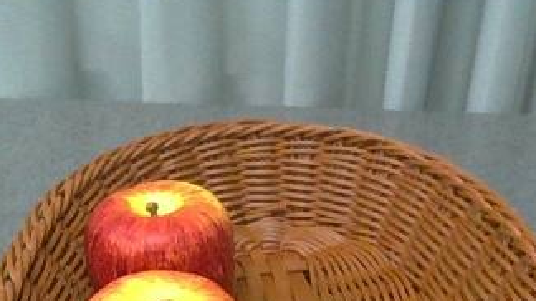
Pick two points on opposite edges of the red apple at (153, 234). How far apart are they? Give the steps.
True size ≈ 6.8 cm
Edges: (85, 233), (232, 237)
Size in the image = √((232 - 85)² + (237 - 233)²) = 147 px
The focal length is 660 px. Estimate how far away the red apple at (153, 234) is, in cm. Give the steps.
Depth = focal length × true size / size in the image = 660 × 6.8 / 147 = 30.5 cm
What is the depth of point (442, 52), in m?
0.66
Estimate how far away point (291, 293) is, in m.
0.36
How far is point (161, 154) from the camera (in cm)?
40.2
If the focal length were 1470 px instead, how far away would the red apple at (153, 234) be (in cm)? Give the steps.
Depth = focal length × true size / size in the image = 1470 × 6.8 / 147 = 68.0 cm
